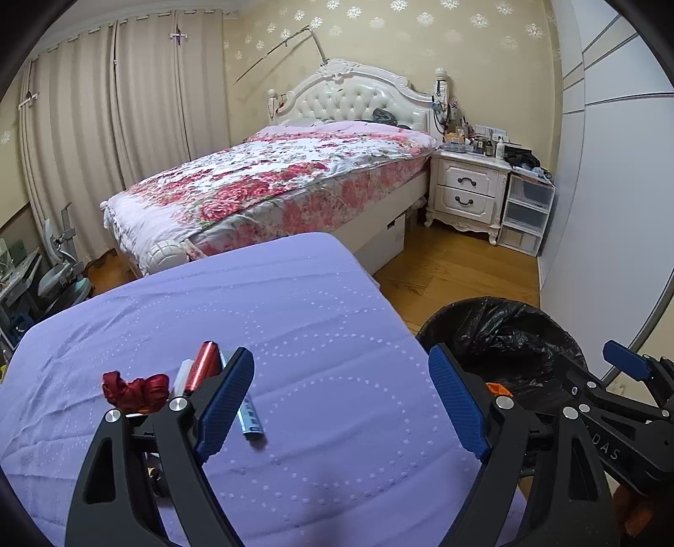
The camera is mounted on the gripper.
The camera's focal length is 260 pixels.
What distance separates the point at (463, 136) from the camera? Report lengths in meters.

1.49 meters

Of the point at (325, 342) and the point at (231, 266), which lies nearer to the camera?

the point at (325, 342)

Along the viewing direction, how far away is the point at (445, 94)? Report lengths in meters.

1.41 meters

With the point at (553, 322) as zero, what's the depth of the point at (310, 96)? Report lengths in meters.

1.72 meters

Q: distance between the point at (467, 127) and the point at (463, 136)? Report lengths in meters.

0.11 meters

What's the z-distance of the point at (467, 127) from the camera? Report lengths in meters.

1.50 meters

